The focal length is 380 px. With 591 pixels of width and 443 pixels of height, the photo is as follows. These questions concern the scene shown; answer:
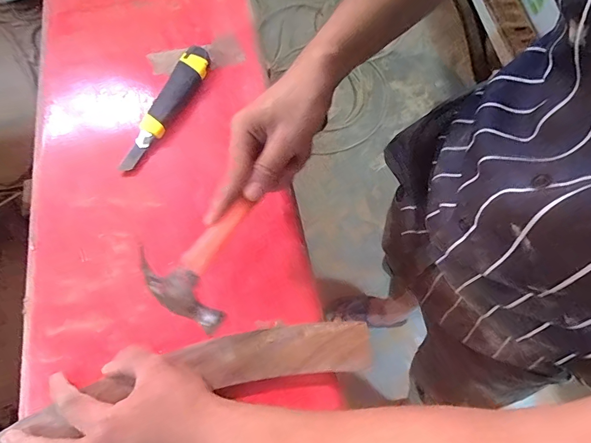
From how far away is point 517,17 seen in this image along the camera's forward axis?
1458mm

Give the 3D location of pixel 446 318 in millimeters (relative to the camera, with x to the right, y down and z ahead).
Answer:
(194, 125, 486)

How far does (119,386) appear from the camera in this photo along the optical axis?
354 mm

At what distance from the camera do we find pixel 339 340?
0.36 meters

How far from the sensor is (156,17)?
0.54 metres

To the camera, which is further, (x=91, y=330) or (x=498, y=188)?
(x=91, y=330)

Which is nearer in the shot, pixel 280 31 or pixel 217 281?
pixel 217 281

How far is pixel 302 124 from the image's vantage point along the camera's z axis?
0.35 m

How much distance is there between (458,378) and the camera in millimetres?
520

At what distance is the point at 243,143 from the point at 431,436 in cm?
27.1

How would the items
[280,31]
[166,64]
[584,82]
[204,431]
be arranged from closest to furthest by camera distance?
1. [584,82]
2. [204,431]
3. [166,64]
4. [280,31]

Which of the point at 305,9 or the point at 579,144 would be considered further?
the point at 305,9

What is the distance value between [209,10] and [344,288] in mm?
973

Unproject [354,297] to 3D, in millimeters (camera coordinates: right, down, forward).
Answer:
(201, 260, 1293)

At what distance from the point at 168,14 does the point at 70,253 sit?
1.187ft

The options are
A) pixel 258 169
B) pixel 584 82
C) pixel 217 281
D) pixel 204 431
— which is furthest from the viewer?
pixel 217 281

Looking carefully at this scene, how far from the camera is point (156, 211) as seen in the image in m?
0.44

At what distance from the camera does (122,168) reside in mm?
451

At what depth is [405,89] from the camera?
1.69 metres

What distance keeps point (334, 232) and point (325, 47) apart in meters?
1.06

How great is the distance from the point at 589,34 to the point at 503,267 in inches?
5.93

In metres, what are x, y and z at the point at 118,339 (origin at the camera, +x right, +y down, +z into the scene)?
(-0.179, 0.120, 0.382)

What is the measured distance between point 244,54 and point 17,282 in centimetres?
126.8
